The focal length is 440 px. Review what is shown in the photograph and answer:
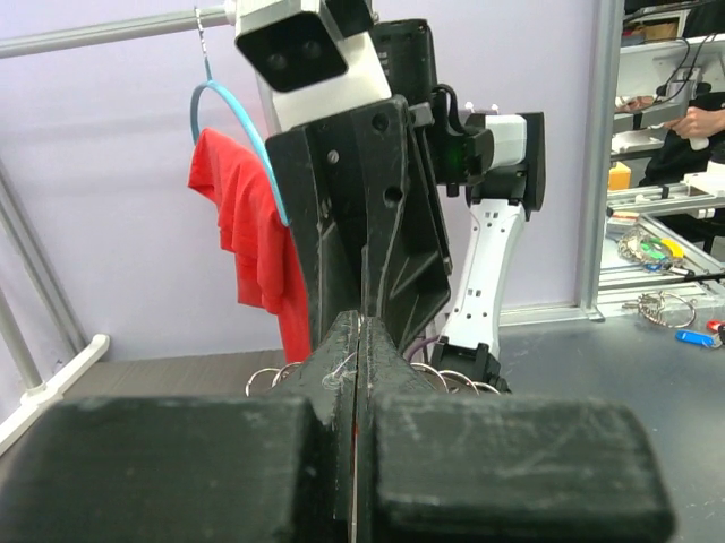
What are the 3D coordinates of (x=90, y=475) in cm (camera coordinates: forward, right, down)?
(3.1, -2.0, 1.4)

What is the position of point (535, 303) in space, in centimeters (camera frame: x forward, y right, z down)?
(82.3, 32.1, 5.6)

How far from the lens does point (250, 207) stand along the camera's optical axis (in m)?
0.483

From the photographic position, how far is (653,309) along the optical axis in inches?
29.64

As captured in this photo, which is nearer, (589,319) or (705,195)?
(589,319)

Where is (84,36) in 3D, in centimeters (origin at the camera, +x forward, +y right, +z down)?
(50.1, -31.8, -27.1)

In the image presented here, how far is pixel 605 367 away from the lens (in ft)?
2.155

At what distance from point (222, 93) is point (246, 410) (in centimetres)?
50.7

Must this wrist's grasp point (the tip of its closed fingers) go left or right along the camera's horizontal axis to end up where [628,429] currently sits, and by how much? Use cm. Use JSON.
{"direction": "right", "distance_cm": 2.3}

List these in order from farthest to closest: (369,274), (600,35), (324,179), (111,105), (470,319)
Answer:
(111,105), (600,35), (470,319), (324,179), (369,274)

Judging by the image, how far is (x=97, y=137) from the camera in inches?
29.16

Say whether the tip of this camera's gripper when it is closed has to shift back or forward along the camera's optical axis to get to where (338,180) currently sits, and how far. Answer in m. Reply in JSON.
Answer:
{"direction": "forward", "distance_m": 0.065}

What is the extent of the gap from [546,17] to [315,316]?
2.106 ft

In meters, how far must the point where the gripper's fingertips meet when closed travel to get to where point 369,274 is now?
0.037

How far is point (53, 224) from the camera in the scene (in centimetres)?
81.8

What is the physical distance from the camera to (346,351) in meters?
0.107

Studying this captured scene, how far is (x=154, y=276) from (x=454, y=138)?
71.9 centimetres

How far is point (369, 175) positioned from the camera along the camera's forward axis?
194 mm

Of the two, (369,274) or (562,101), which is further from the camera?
(562,101)

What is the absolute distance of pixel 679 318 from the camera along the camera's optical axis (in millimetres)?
729

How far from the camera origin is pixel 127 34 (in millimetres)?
499

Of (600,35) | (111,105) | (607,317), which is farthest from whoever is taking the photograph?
(607,317)

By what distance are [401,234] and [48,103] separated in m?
0.783

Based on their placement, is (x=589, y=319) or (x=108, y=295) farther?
(x=108, y=295)

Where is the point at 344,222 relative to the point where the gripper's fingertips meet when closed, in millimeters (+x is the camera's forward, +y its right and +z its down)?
(69, -7, -42)

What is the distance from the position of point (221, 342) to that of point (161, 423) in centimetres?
92.9

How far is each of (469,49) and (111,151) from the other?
60.6 centimetres
